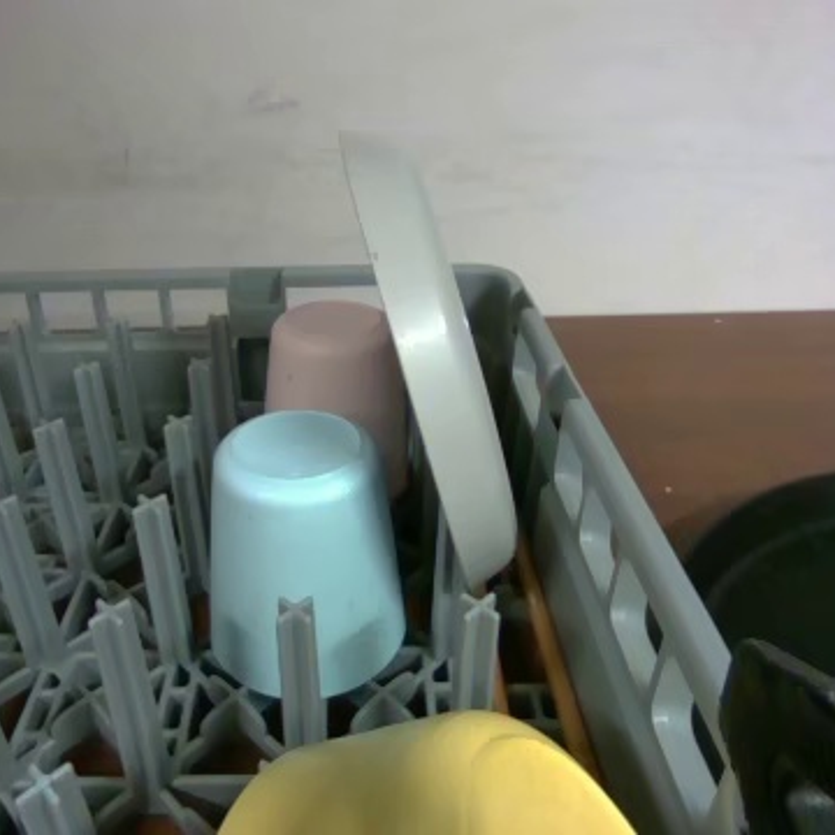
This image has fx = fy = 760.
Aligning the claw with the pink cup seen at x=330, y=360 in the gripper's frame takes 0.013m left and 0.050m down.
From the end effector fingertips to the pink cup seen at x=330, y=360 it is 0.243m.
